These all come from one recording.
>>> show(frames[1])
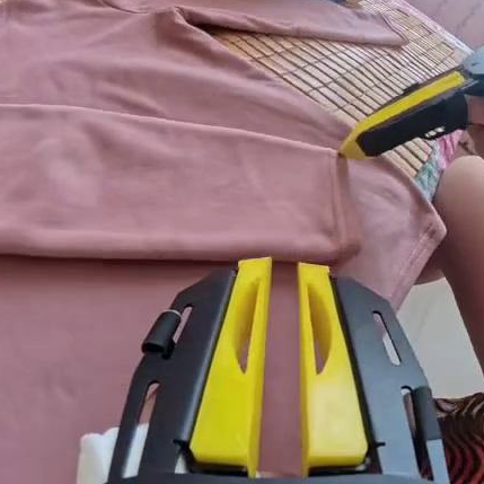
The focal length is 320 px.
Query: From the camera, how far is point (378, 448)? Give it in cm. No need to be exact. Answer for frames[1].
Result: 6
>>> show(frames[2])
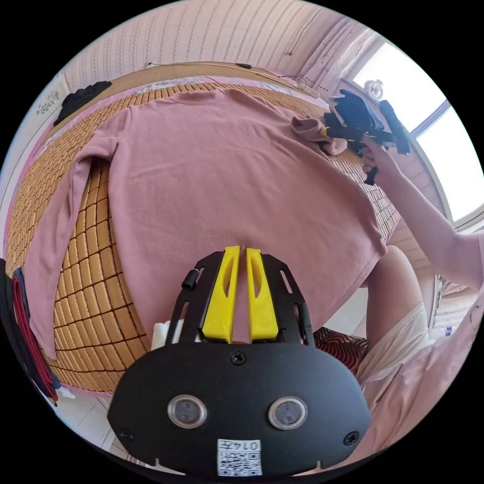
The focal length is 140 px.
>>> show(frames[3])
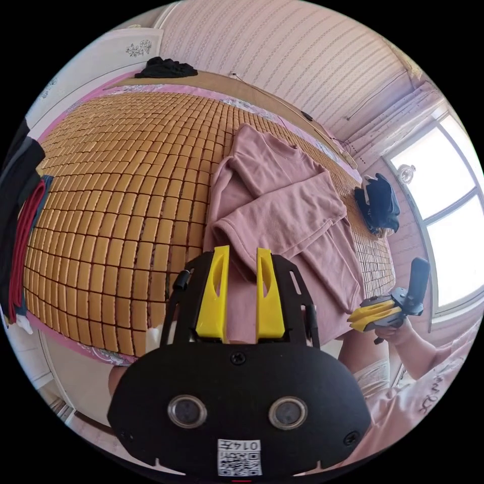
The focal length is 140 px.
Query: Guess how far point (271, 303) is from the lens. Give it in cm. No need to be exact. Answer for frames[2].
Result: 8
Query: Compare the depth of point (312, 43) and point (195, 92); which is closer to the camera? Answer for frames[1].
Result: point (195, 92)
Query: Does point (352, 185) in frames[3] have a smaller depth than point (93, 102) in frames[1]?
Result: No.
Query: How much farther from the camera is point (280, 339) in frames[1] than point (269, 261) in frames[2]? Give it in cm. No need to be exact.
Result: 14
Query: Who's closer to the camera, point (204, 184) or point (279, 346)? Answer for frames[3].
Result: point (279, 346)
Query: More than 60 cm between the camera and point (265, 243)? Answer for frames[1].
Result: No.
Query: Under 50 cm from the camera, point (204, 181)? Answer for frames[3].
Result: Yes.
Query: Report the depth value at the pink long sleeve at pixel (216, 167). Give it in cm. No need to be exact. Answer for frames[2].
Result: 23
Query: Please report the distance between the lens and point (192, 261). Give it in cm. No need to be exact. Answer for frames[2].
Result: 18
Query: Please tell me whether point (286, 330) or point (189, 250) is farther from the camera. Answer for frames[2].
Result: point (189, 250)
